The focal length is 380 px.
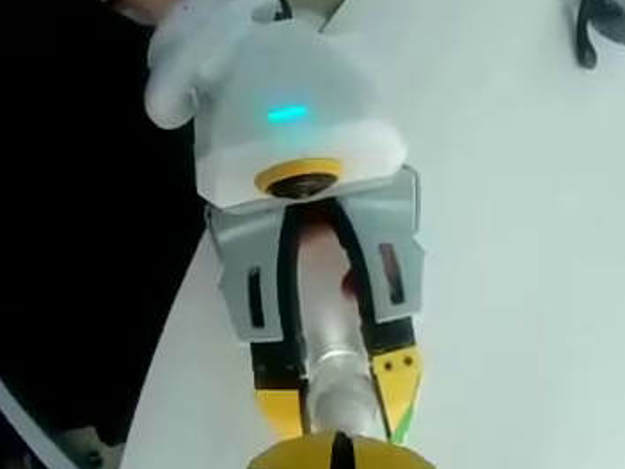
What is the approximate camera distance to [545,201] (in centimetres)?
22.1

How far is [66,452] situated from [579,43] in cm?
61.1

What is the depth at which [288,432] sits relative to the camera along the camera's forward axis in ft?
0.502

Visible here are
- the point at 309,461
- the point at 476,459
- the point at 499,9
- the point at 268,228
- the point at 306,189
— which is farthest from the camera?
the point at 499,9

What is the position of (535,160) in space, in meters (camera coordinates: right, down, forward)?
(0.152, -0.053, 0.225)

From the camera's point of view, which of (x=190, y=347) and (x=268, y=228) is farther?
(x=190, y=347)

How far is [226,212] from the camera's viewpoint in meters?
0.157

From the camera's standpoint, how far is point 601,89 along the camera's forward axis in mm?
227

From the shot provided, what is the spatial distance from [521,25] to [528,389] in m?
0.280

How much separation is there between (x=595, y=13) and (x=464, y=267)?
0.864 feet

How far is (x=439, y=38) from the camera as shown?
0.778 feet

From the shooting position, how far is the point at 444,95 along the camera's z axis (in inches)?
9.15

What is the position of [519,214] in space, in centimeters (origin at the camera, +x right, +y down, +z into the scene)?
(13.5, -1.5, 22.2)

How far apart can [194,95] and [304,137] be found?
0.040 meters

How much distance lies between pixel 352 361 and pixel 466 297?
94 mm

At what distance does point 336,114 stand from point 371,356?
0.344ft

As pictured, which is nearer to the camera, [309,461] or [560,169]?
[309,461]

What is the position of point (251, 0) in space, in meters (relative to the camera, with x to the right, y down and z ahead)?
(-0.021, -0.073, 0.101)

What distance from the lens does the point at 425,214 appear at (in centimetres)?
22.5

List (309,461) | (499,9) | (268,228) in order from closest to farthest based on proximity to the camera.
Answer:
(309,461) < (268,228) < (499,9)

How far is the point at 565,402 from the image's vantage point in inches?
8.10

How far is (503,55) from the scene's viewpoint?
0.234m

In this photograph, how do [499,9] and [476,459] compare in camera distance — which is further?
[499,9]
